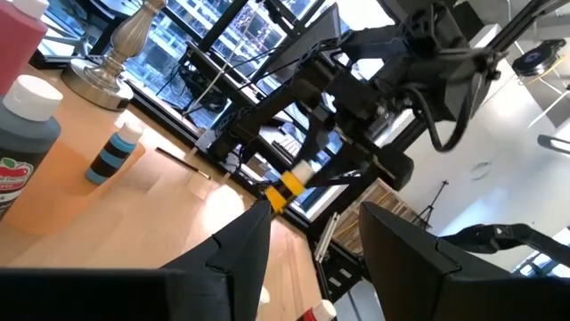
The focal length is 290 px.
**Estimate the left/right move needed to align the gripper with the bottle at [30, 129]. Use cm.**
left: 19.9 cm

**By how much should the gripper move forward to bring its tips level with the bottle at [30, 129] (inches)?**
roughly 4.2 in

